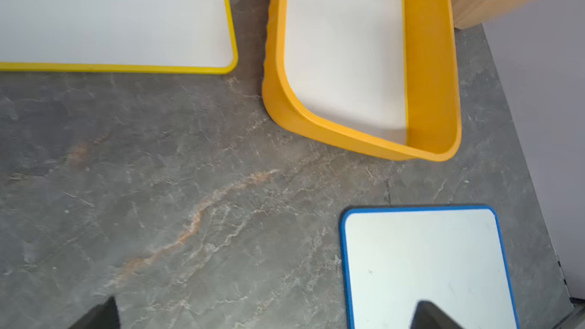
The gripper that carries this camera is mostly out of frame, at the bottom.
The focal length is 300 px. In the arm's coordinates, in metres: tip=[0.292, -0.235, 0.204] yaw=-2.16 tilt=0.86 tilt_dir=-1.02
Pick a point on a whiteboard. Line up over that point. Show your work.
Whiteboard: pixel (417, 253)
Where the gripper would land: (162, 275)
Gap right in the picture ~ 0.307 m
Gap up in the picture ~ 0.012 m
Picture right, in the arm's axes = (cos(yaw), sin(yaw)) = (cos(-2.16), sin(-2.16)) = (-0.556, -0.831)
Picture up, in the arm's axes = (-sin(yaw), cos(yaw)) = (0.831, -0.556)
Move = gap right * picture right + gap up * picture up = 0.307 * (-0.556, -0.831) + 0.012 * (0.831, -0.556) = (-0.161, -0.262) m
Target = tip + move = (0.292, -0.235) + (-0.161, -0.262) = (0.131, -0.497) m
Length of the move = sqrt((-0.161)**2 + (-0.262)**2) = 0.308 m
Lined up before the move (within 0.02 m)? 0.308 >= 0.02, so no
